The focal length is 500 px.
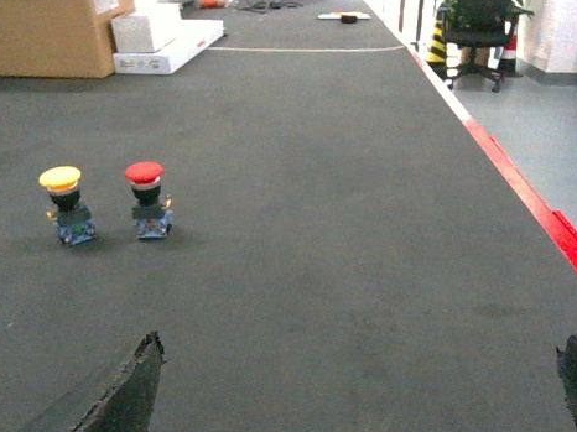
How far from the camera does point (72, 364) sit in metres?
0.390

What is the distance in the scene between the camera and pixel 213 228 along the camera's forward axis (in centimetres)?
57.0

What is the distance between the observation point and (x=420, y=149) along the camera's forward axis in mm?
790

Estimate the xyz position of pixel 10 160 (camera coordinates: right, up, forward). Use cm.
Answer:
(-41.3, 8.2, 76.3)

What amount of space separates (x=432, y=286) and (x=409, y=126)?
481mm

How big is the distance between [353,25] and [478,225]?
1.521 metres

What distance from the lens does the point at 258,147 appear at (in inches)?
31.43

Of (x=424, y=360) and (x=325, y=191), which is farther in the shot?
(x=325, y=191)

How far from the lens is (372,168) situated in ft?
2.381

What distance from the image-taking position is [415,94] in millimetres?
1056

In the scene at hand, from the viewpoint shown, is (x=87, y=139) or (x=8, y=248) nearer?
(x=8, y=248)

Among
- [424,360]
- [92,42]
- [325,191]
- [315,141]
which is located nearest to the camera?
[424,360]

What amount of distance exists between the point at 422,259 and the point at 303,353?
18.6cm

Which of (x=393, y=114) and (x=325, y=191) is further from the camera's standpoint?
(x=393, y=114)

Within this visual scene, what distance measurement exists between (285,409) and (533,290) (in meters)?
0.270

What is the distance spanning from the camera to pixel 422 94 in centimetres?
105.6

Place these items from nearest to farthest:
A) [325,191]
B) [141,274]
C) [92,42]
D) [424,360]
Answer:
[424,360] → [141,274] → [325,191] → [92,42]

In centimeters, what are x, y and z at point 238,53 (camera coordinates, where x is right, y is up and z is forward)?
(-14.0, 45.7, 143.0)

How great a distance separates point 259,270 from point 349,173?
0.876 ft

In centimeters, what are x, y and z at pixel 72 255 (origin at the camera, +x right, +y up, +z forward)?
(-22.3, -4.2, 52.3)

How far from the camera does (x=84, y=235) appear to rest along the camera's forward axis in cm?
54.3

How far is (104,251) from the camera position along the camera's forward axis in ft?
1.736

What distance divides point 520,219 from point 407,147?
0.254 meters
